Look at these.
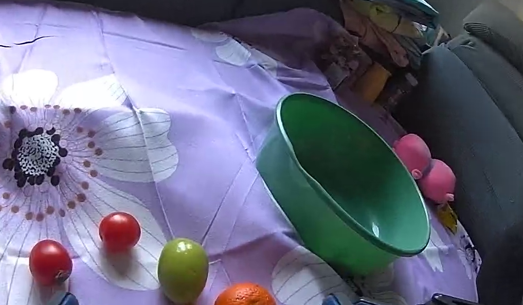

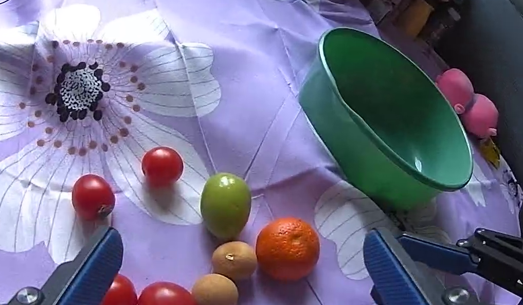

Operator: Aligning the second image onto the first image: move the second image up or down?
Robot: Down.
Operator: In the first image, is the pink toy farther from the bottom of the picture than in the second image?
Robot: No.
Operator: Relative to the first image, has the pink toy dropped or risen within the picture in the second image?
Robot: Risen.
